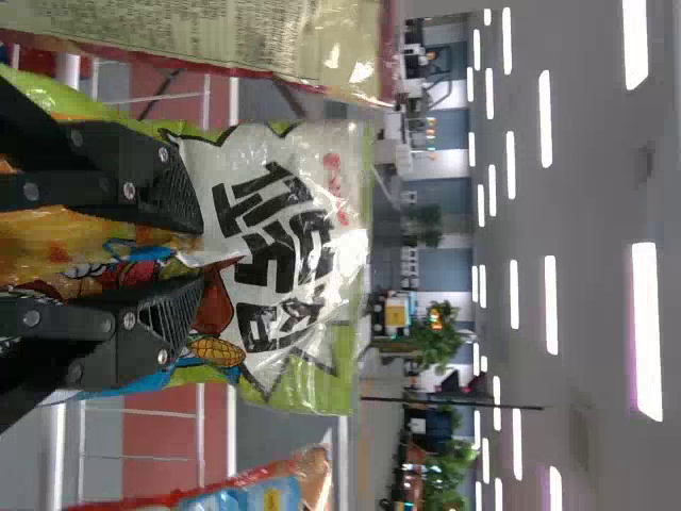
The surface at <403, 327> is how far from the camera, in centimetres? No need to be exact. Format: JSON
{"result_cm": 681}

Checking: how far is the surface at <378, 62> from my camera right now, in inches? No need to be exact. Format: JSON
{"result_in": 9}

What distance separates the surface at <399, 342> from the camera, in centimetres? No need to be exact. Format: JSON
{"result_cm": 669}

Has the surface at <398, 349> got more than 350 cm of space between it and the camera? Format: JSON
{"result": true}

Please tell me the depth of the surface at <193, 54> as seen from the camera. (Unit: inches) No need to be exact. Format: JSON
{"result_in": 8}

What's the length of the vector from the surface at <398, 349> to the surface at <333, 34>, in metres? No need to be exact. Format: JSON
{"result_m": 6.69}

